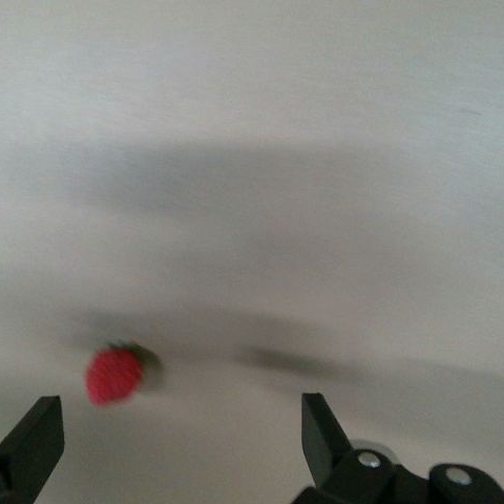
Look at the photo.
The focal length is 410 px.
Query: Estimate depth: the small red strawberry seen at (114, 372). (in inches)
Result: The depth is 8.9 in.
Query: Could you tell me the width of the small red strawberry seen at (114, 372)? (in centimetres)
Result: 3.2 cm, roughly.
